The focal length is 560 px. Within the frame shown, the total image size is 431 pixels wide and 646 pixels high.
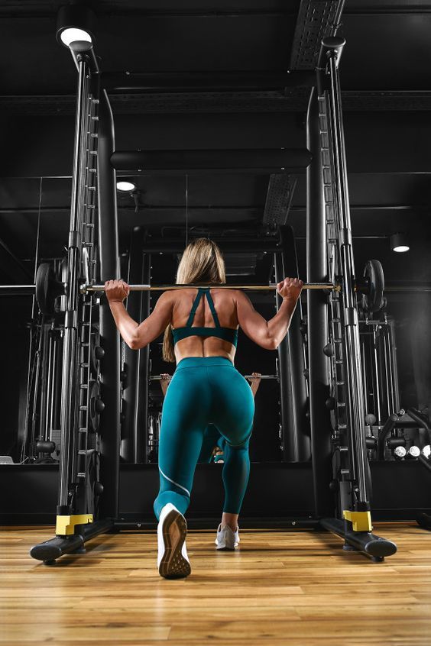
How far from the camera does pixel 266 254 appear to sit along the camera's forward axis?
5695 millimetres

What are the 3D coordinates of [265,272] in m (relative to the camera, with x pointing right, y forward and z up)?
(0.53, 5.94, 0.53)

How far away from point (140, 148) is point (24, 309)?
1.83 metres

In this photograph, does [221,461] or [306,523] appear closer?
[306,523]

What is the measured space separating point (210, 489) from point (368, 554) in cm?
143

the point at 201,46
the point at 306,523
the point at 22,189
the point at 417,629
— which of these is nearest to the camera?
the point at 417,629

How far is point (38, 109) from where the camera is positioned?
4.43 m

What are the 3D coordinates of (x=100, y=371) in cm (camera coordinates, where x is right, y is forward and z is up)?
(-69, 336, -29)

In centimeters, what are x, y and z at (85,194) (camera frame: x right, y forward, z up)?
(-71, 305, 70)

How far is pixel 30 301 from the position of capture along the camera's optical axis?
199 inches

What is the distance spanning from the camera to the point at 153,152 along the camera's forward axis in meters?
3.54

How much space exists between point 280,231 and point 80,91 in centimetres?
265

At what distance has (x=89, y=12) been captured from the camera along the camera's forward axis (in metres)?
3.40

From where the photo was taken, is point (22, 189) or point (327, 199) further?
point (22, 189)

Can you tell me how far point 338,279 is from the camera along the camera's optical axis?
9.20 feet

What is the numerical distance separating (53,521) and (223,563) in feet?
6.17

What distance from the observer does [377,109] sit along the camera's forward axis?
14.7 ft

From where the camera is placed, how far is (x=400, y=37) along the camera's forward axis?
3.78 meters

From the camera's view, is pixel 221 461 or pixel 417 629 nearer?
pixel 417 629

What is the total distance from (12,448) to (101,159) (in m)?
2.88

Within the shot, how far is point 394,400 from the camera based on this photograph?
5613 millimetres

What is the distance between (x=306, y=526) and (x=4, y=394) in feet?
11.0

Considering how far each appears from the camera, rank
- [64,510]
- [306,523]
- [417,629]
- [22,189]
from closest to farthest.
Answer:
1. [417,629]
2. [64,510]
3. [306,523]
4. [22,189]
